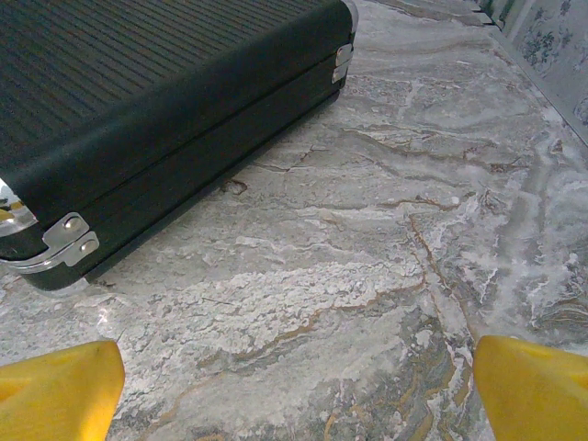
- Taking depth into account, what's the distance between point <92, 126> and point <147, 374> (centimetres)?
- I get 9.3 cm.
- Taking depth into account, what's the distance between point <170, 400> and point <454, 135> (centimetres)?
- I get 22.0 cm.
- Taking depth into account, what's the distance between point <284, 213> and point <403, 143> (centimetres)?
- I get 9.6 cm.
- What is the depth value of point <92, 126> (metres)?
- 0.118 m, roughly.
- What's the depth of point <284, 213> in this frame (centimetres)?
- Close to 18.7 cm.
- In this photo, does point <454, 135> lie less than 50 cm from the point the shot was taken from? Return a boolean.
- True
